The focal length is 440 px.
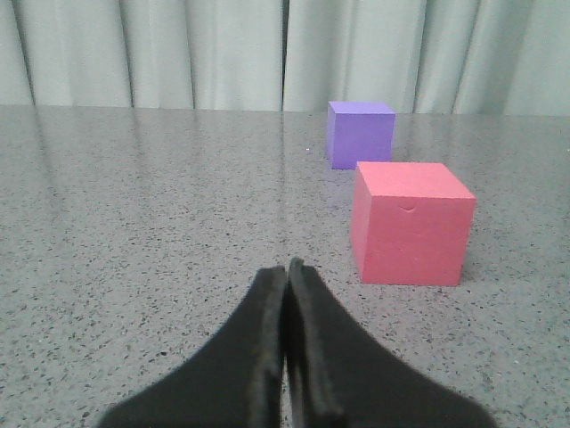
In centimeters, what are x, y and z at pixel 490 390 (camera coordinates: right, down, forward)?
(9.2, 8.8, 19.7)

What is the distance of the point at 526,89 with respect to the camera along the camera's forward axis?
0.704 metres

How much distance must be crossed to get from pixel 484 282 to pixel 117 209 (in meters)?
0.280

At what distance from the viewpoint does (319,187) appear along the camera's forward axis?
41.3cm

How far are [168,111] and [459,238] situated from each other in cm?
54.2

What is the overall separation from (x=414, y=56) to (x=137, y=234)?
1.720 feet

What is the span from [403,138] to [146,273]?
15.77 inches

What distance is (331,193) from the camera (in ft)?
1.320

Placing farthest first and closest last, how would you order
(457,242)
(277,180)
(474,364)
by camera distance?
(277,180)
(457,242)
(474,364)

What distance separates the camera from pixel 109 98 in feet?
2.273

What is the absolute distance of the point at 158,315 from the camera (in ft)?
0.787

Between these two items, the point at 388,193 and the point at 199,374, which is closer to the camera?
the point at 199,374

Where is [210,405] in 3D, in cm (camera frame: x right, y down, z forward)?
(-1.0, 2.9, 6.1)

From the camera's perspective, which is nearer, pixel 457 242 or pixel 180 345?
pixel 180 345

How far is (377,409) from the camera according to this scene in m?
0.060

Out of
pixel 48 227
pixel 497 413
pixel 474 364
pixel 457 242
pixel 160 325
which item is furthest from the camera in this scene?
pixel 48 227

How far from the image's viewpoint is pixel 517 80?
699 millimetres

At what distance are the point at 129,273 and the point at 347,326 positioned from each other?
22.2 centimetres

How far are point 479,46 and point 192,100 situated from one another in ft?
1.483

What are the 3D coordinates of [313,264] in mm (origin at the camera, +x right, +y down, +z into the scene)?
(19, 47, 295)

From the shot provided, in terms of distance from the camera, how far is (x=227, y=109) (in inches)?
27.88

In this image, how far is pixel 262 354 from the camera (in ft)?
0.248
